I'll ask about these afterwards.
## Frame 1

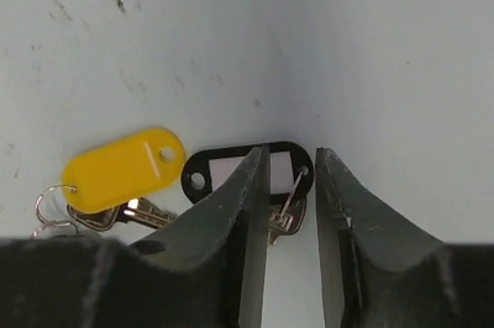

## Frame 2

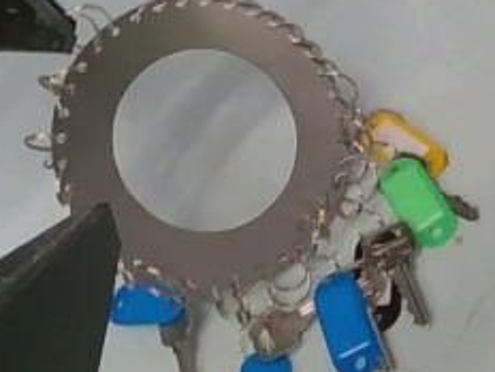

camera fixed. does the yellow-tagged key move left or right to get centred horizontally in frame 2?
left

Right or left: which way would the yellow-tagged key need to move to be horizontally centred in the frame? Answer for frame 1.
right

